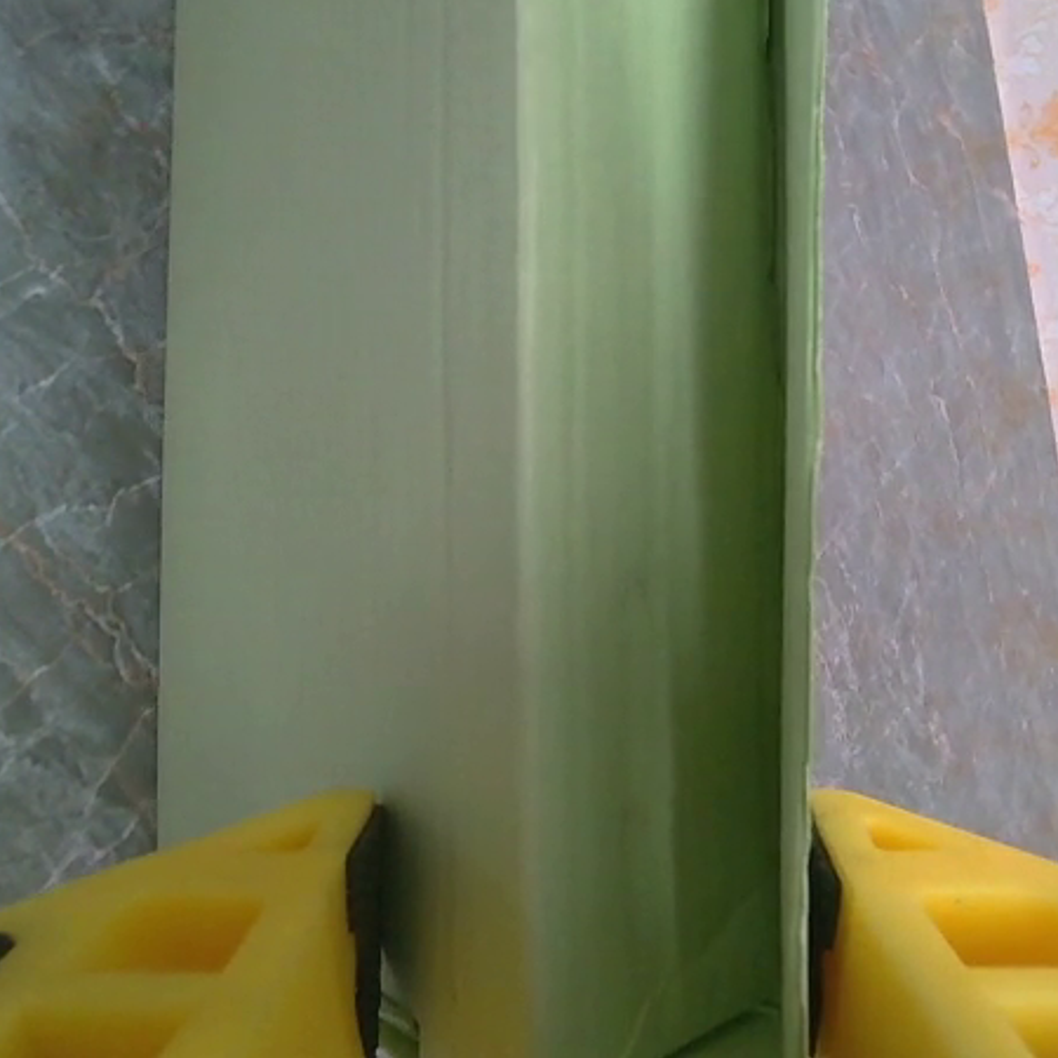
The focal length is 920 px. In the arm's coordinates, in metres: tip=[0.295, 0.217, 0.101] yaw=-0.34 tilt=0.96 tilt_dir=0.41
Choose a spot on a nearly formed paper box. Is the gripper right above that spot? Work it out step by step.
Nearly formed paper box: at (490, 405)
Going straight down, the gripper lands at: (593, 836)
Error right in the image ~ -0.018 m
Error up in the image ~ 0.041 m
Image right, in the arm's axes = (cos(yaw), sin(yaw)) = (cos(-0.34), sin(-0.34)) = (0.943, -0.333)
Image up, in the arm's axes = (-sin(yaw), cos(yaw)) = (0.333, 0.943)
Move = error right * image right + error up * image up = -0.018 * (0.943, -0.333) + 0.041 * (0.333, 0.943) = (-0.003, 0.045) m
Goal = tip + move = (0.295, 0.217) + (-0.003, 0.045) = (0.292, 0.262) m
Distance to move = sqrt((-0.003)**2 + 0.045**2) = 0.045 m
Lined up (within 0.02 m)? 0.045 >= 0.02, so no
